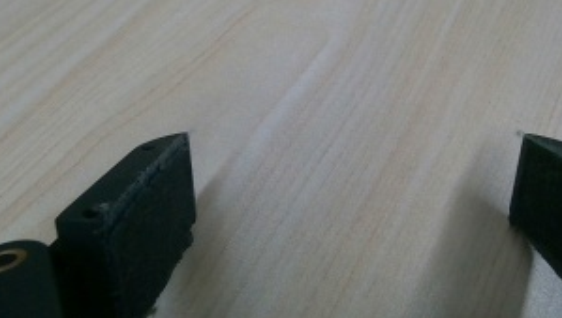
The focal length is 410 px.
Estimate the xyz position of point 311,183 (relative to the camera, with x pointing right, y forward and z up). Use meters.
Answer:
(0.008, 0.107, -0.006)

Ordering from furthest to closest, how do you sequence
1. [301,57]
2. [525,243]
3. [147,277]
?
[301,57], [525,243], [147,277]

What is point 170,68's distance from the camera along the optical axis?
0.126 metres

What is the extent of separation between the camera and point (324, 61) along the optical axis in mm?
123

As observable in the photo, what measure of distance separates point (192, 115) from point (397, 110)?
0.059m

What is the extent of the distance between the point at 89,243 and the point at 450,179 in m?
0.083

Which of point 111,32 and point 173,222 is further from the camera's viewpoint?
point 111,32

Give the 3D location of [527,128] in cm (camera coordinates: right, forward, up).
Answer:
(6.9, 10.8, 0.8)

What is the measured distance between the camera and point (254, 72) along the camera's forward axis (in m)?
0.123

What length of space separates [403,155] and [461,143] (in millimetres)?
17

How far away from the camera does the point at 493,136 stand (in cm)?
10.8

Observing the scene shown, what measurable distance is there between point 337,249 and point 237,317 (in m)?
0.027

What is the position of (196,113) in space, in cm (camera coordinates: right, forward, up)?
(-2.4, 11.9, 1.3)

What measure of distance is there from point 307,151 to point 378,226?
0.027m

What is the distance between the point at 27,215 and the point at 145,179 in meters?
0.055

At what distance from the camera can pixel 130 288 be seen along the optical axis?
0.069m

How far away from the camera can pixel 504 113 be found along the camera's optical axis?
0.111 metres

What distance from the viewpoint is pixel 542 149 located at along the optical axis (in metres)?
0.076

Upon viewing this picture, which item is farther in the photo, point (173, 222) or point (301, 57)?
point (301, 57)

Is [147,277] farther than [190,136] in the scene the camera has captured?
No

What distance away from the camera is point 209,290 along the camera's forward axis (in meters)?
0.098

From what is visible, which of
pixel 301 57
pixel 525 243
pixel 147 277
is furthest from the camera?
pixel 301 57

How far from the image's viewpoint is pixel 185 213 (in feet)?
0.293
